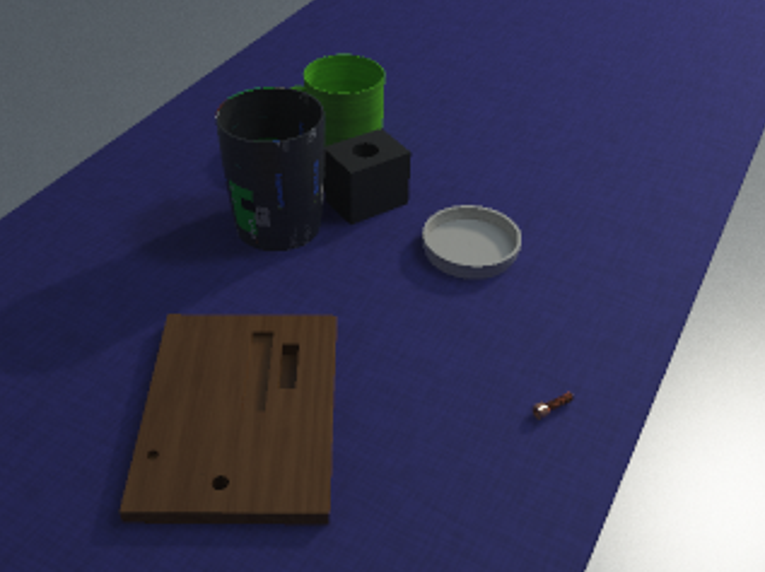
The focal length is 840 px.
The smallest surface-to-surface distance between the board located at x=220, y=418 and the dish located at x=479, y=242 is 4.9 in.
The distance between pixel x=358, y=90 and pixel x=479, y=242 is 11.2 in.
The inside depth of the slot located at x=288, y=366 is 0.5 in.
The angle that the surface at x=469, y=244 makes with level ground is 0 deg.
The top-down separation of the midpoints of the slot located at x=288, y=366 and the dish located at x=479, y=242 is 9.6 in.
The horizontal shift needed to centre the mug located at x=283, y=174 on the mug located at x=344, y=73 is 7.6 in.
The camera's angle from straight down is 49 deg.
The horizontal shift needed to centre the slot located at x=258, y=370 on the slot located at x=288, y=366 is 1.0 in.
